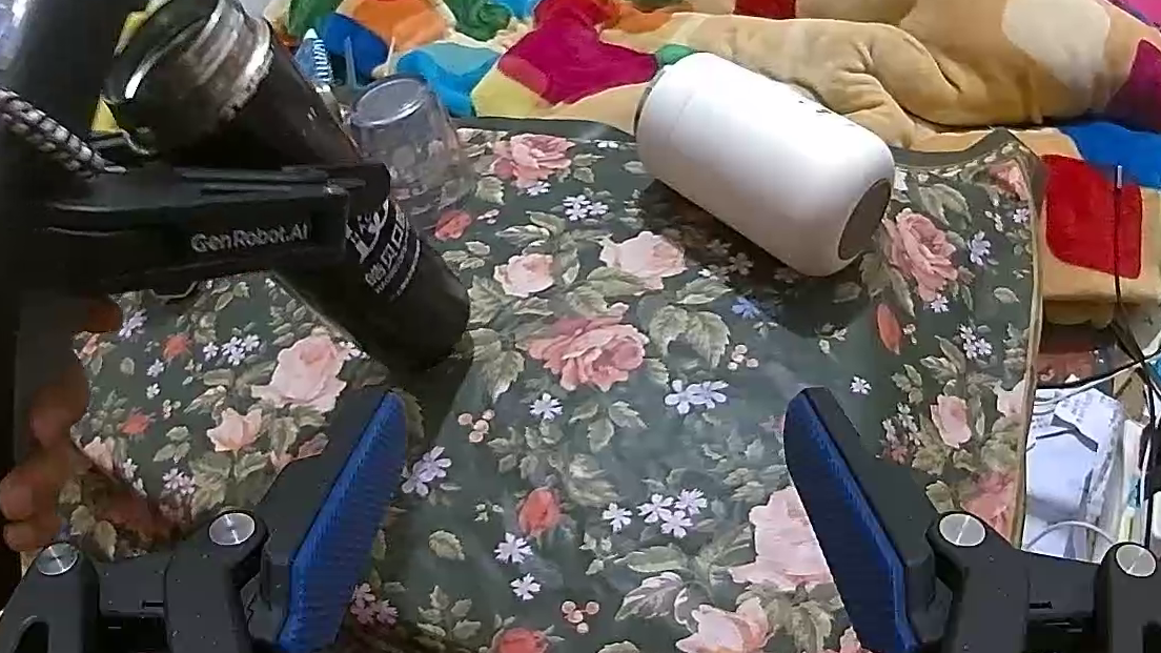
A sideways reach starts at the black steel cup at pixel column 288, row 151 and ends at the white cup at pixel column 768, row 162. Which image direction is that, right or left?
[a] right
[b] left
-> a
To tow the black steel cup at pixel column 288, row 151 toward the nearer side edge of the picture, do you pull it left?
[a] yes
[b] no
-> a
